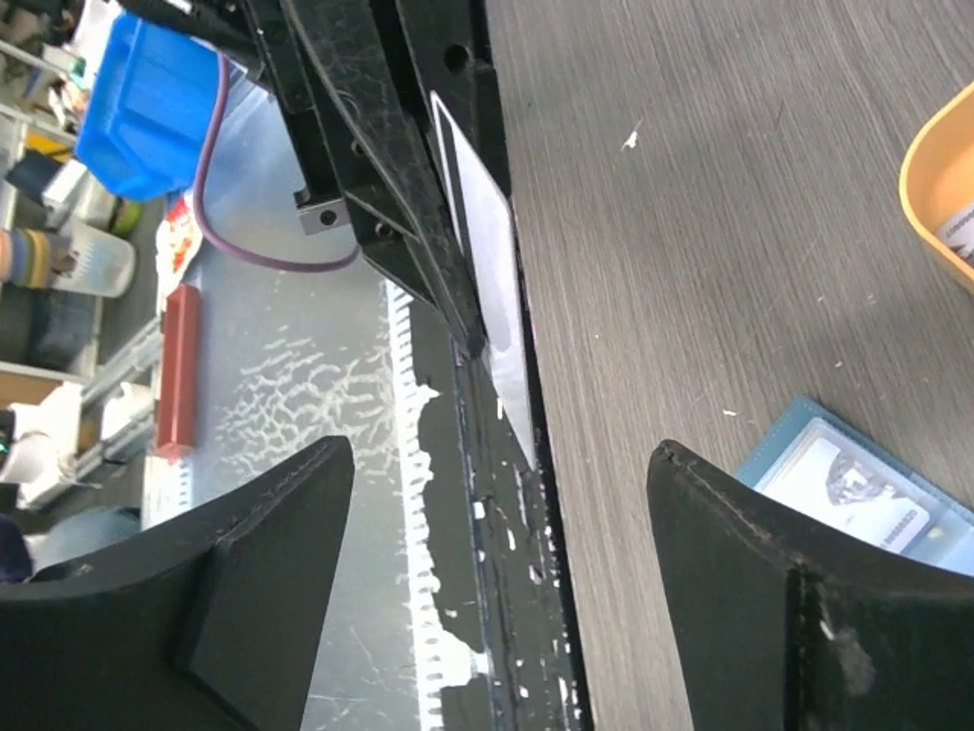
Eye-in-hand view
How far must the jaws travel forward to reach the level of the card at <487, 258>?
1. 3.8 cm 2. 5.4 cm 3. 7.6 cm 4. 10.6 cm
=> 2
